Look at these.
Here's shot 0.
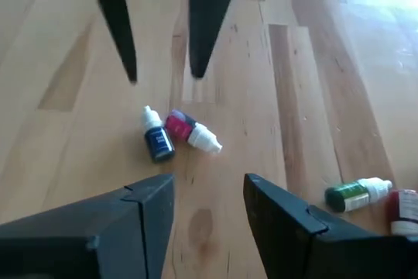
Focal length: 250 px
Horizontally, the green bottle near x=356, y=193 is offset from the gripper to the right.
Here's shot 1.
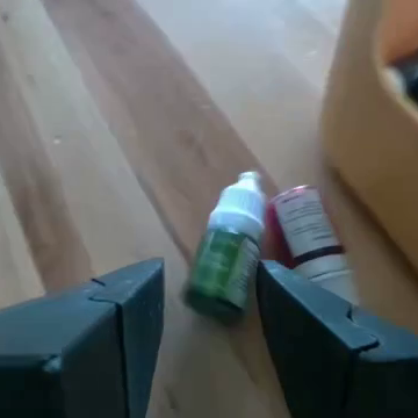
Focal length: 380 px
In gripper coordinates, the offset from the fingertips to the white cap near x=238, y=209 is 0.7 cm to the right, 1.7 cm up and 0.8 cm forward.
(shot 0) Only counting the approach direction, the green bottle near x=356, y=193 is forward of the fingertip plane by 5.2 cm.
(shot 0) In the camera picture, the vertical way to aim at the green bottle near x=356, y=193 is down.
